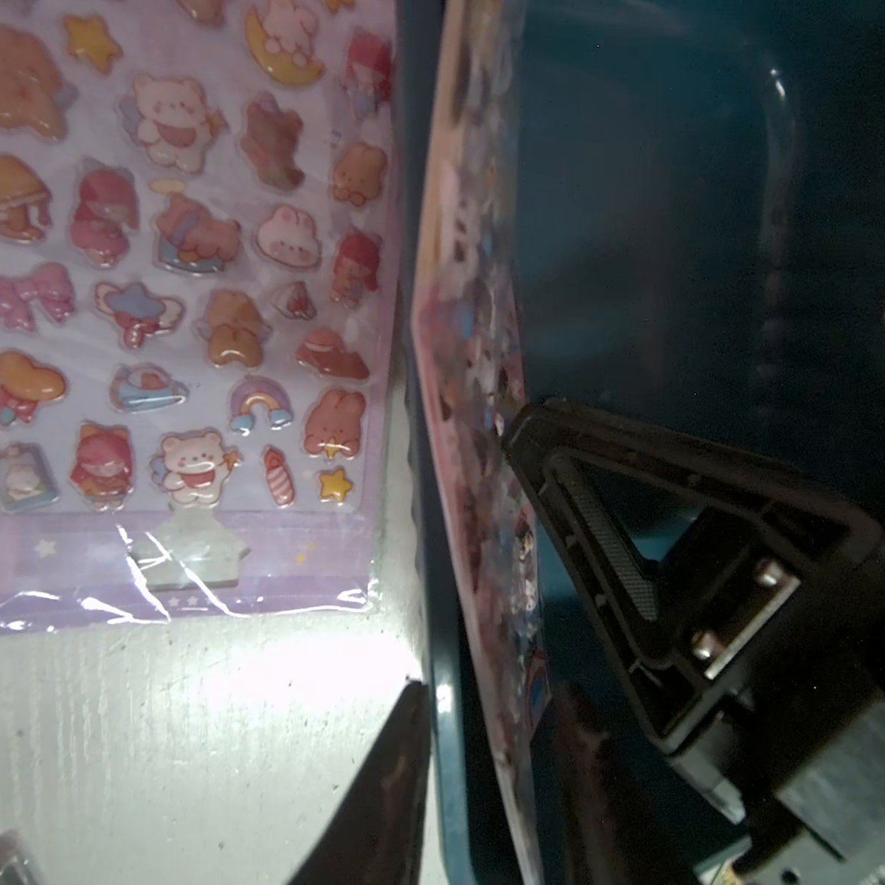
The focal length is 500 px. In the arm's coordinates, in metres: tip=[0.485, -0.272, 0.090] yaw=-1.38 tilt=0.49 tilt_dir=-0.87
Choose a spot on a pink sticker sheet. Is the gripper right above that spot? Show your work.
Pink sticker sheet: at (165, 170)
Going straight down, the gripper lands at: (470, 682)
Offset right in the picture ~ -0.049 m
Offset up in the picture ~ 0.100 m
Picture right, in the arm's axes = (cos(yaw), sin(yaw)) = (cos(-1.38), sin(-1.38)) = (0.190, -0.982)
Picture up, in the arm's axes = (-sin(yaw), cos(yaw)) = (0.982, 0.190)
Move = offset right * picture right + offset up * picture up = -0.049 * (0.190, -0.982) + 0.100 * (0.982, 0.190) = (0.089, 0.067) m
Target = tip + move = (0.485, -0.272) + (0.089, 0.067) = (0.574, -0.205) m
Distance to move = sqrt(0.089**2 + 0.067**2) = 0.111 m
Lined up (within 0.02 m)? 0.111 >= 0.02, so no
